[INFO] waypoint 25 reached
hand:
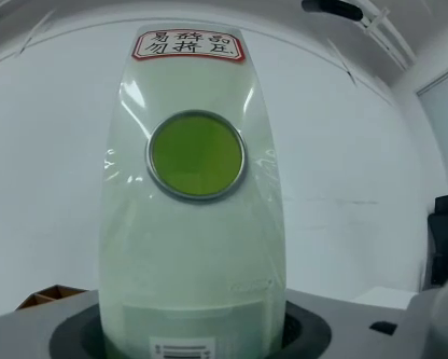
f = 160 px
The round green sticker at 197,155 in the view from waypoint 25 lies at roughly 7.7 centimetres from the camera.
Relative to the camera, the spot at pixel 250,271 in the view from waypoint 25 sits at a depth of 6.9 centimetres.
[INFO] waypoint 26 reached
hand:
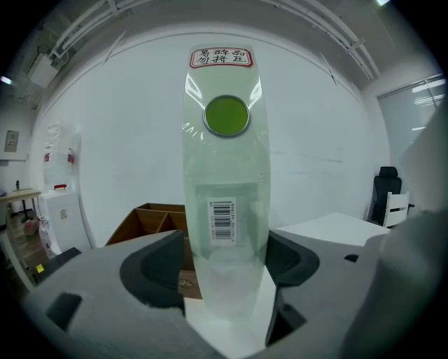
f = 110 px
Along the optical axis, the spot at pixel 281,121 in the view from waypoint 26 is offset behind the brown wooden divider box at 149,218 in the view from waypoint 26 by 31.8 centimetres.
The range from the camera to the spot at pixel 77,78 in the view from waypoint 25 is 48.5 centimetres.
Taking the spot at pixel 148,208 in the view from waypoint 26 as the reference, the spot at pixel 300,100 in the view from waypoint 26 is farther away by 28.5 centimetres.
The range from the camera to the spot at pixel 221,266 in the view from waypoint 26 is 6.3 centimetres.
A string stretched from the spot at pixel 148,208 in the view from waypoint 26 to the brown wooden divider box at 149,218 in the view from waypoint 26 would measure 6.0 centimetres.
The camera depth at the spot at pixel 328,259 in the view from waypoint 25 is 56.8 centimetres.
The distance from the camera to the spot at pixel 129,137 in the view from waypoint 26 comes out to 43.3 centimetres.
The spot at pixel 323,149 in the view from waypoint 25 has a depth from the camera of 72.0 centimetres.
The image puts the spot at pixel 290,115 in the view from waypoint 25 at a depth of 71.6 centimetres.
